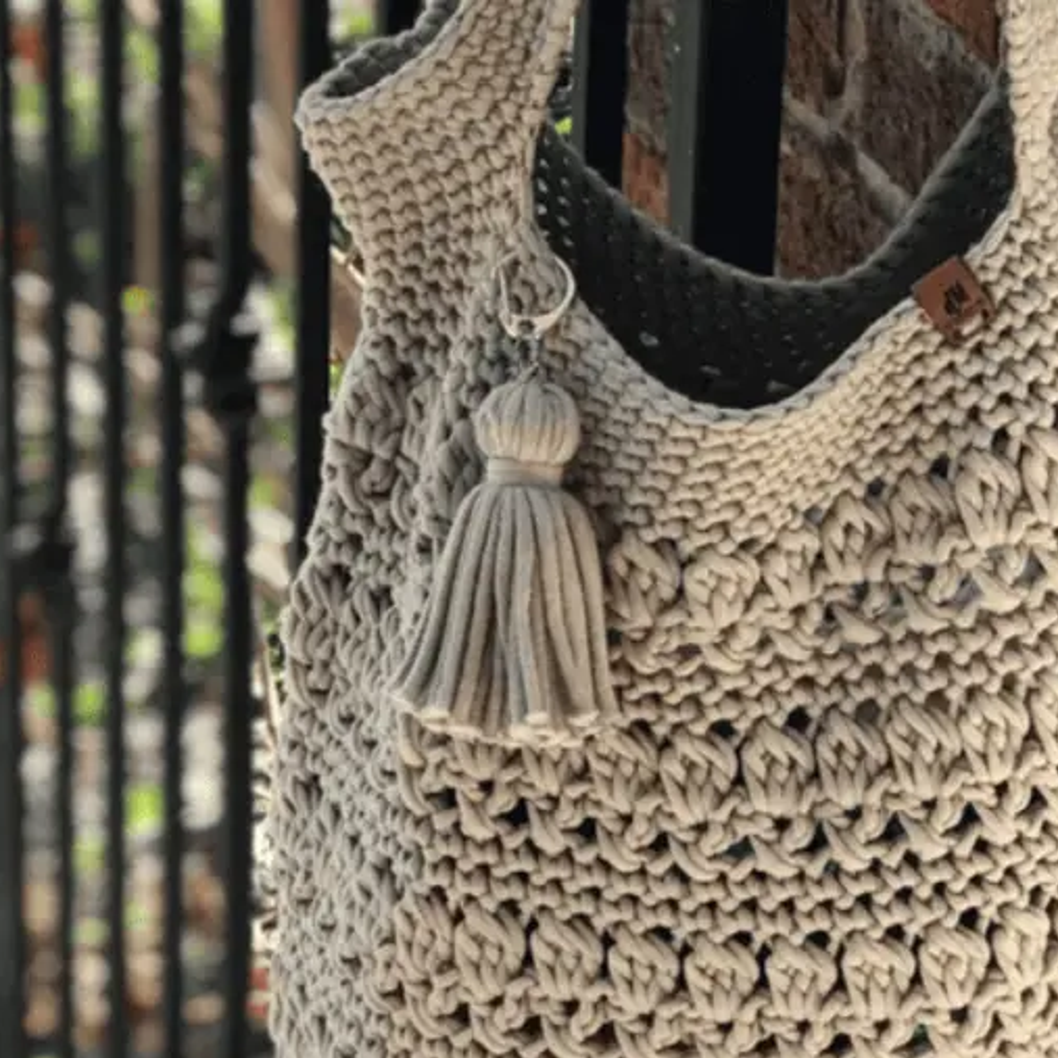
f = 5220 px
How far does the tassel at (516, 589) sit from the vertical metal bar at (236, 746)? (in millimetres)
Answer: roughly 871 millimetres
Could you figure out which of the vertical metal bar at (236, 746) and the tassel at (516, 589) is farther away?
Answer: the vertical metal bar
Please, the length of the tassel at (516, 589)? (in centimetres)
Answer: roughly 11.5 centimetres
